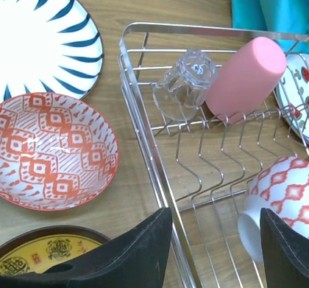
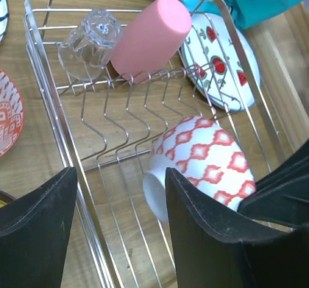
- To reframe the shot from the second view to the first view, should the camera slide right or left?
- left
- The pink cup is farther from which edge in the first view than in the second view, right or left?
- left
